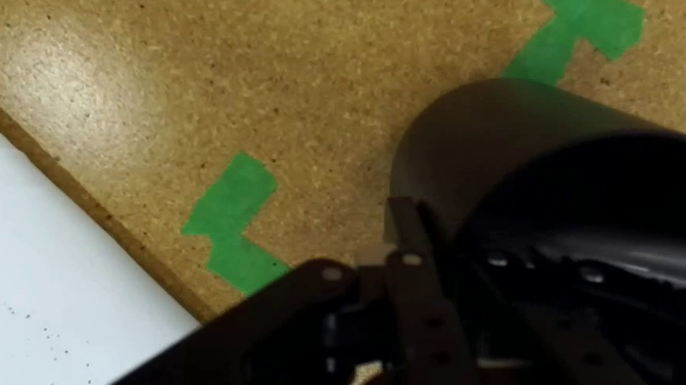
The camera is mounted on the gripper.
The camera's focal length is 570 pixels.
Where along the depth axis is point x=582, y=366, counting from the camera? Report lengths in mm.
Approximately 89 millimetres

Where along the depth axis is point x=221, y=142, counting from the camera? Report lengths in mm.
Approximately 246 millimetres

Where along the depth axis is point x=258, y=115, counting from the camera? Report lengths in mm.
Approximately 242 millimetres

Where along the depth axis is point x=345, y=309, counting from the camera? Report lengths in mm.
Approximately 119 millimetres

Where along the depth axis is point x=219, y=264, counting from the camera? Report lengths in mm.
Approximately 265 millimetres

